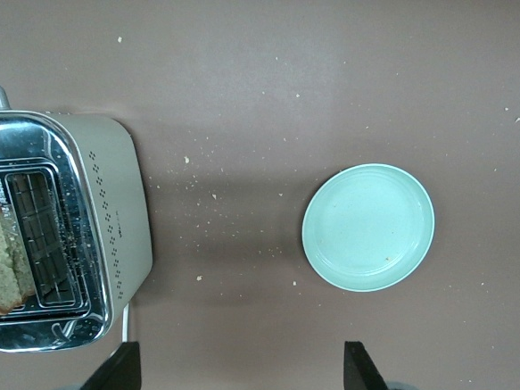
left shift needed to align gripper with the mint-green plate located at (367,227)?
no

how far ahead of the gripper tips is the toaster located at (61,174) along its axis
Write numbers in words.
sixteen centimetres

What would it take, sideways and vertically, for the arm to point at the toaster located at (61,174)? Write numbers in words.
left by eighteen centimetres, then up by nine centimetres

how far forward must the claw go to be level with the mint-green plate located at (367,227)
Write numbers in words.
thirty-seven centimetres

